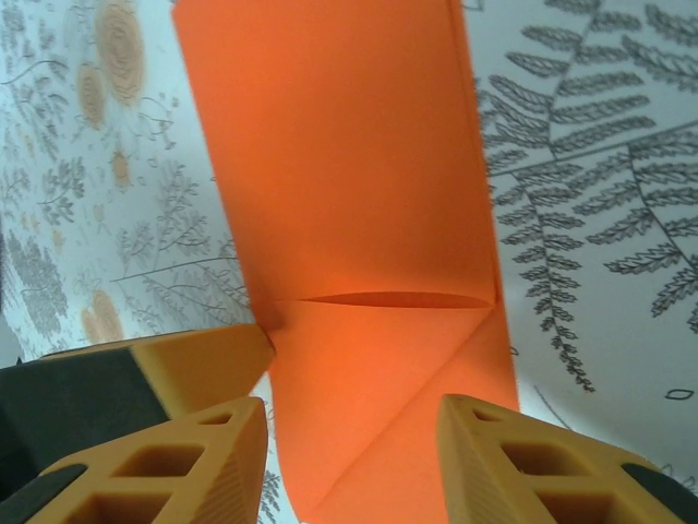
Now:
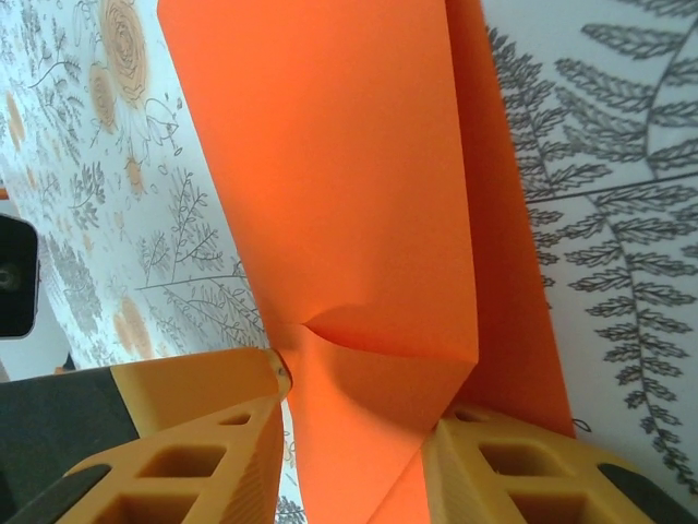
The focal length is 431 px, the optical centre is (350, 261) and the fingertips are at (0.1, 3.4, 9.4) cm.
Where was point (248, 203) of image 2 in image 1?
[246, 186]
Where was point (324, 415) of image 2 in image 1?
[309, 383]
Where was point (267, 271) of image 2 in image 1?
[260, 249]
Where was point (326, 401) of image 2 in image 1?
[311, 368]
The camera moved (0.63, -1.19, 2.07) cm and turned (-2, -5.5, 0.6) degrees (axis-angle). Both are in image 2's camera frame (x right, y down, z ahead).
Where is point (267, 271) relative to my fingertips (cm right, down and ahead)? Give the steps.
Same point in image 1: (260, 249)
Lens distortion: small
With the camera's turn undone = (260, 249) rotated by (2, 5.5, -0.6) degrees = (302, 235)
Shift in y = 235 − 271 = -36 px
Pixels from centre = 235 − 261 = -26 px
Depth = (focal length × move down − pixels from centre × move ahead) ÷ shift = (431 × (-1.19) − (-26) × 2.07) ÷ (-36) = (-512.89 − (-53.82)) ÷ (-36) = -459.07 ÷ (-36) = 12.8 cm
Right of the camera = (x − centre x) × depth ÷ focal length = (267 − 350) × 12.8 ÷ 431 = -2.5 cm
Down from the camera = (y − centre y) × depth ÷ focal length = (271 − 261) × 12.8 ÷ 431 = 0.3 cm
From the fingertips = (right, down, depth) − fingertips = (-2.5, 0.3, 12.8) − (0.1, 3.4, 9.4) = (-2.6, -3.1, 3.4) cm
Between the fingers? no
